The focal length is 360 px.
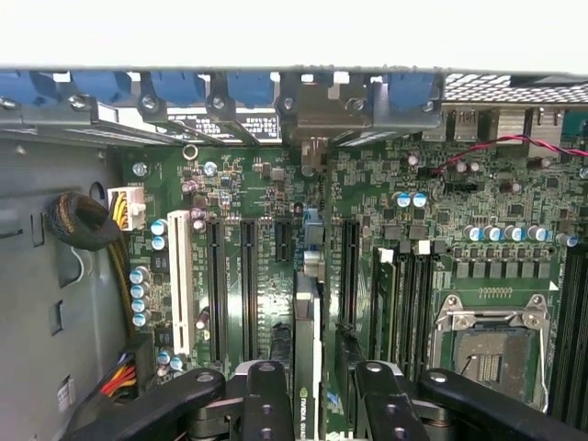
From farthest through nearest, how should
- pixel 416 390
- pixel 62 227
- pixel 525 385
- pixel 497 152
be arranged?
pixel 525 385, pixel 497 152, pixel 62 227, pixel 416 390

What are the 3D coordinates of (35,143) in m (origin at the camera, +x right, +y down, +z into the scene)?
(-0.107, -0.034, 0.149)

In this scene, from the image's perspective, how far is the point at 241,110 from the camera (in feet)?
0.35

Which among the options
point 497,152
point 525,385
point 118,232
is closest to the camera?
point 118,232

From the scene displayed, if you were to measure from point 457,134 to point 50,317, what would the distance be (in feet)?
0.73

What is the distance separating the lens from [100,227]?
172 mm

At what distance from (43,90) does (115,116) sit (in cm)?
2.2

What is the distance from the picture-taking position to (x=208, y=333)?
229 mm

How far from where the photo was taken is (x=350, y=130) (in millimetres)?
117

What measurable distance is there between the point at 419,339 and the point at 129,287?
187mm

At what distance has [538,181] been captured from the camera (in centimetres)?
22.0

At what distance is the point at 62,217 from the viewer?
0.15 metres

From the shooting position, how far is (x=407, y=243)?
8.20 inches

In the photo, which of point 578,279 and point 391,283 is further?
point 578,279

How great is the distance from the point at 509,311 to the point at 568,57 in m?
0.21

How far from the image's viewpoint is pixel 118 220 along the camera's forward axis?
0.617 ft

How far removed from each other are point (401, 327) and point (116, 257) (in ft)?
0.59

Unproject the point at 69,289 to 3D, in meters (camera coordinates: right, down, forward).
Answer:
(-0.109, 0.032, 0.175)

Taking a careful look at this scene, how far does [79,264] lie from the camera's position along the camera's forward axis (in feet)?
0.59

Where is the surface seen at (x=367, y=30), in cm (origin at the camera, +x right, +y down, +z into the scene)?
(1.3, -3.5, 6.4)

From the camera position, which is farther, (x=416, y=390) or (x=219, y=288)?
(x=219, y=288)

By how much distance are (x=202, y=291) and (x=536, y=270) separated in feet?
0.69

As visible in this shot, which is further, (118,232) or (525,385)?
(525,385)
